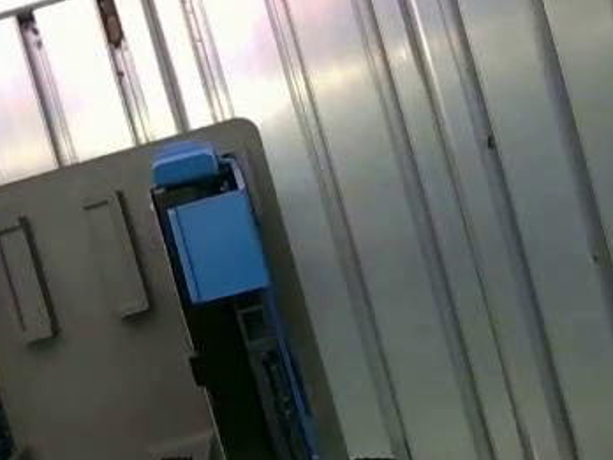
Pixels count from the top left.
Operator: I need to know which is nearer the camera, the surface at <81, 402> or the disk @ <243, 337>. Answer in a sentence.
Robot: The disk @ <243, 337> is in front.
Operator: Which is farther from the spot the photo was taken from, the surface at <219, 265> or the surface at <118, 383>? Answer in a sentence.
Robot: I'd go with the surface at <118, 383>.
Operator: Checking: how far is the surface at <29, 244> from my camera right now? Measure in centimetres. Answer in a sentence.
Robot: The surface at <29, 244> sits about 31.8 centimeters away.
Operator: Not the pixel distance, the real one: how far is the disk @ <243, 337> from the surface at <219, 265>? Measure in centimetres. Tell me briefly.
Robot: Around 2.1 centimeters, point to point.
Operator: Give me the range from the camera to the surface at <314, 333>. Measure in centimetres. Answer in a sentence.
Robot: Its depth is about 34.7 centimeters.
